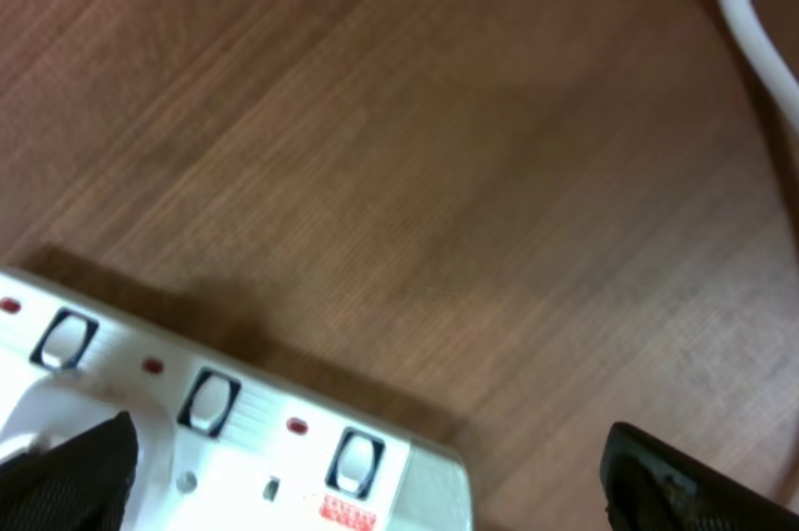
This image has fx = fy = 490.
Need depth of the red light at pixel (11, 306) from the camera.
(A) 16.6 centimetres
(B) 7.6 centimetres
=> A
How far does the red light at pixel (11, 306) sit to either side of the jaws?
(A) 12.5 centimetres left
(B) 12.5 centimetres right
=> A
